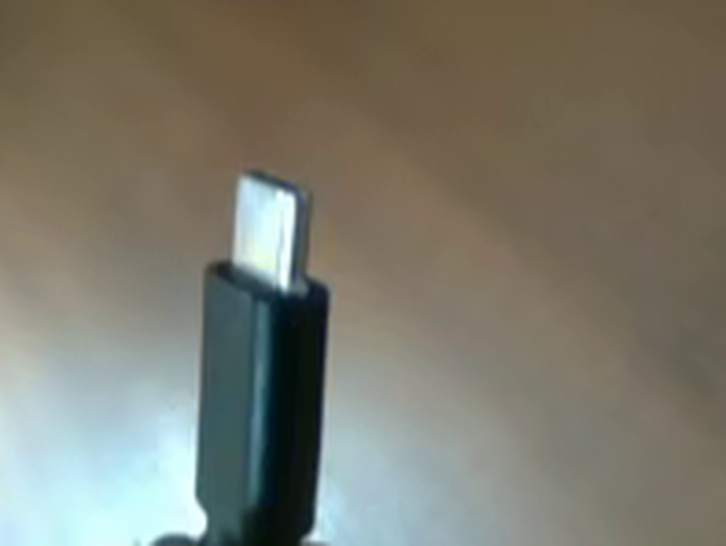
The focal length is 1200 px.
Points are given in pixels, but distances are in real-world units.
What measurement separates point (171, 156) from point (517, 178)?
219mm

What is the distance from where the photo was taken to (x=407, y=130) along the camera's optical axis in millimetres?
510

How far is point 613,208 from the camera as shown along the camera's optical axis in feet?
1.412

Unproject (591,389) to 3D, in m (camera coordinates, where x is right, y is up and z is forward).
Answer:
(0.075, -0.038, 0.412)

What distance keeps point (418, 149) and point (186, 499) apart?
0.180 metres

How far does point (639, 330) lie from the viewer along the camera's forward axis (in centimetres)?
40.8

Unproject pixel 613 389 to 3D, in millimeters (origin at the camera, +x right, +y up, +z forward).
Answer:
(81, -37, 407)

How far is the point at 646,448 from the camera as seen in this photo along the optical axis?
0.393 meters

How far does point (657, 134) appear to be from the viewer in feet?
1.408

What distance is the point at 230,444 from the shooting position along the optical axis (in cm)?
9.3

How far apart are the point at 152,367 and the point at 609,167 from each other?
242 mm

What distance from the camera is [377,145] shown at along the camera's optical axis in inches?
20.34

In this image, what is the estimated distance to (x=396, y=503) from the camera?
0.449 metres

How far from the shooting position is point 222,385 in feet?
0.307

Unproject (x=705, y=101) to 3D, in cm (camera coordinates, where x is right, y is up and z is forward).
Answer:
(11.8, 6.0, 42.2)

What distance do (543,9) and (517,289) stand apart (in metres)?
0.119

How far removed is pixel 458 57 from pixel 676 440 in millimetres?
193
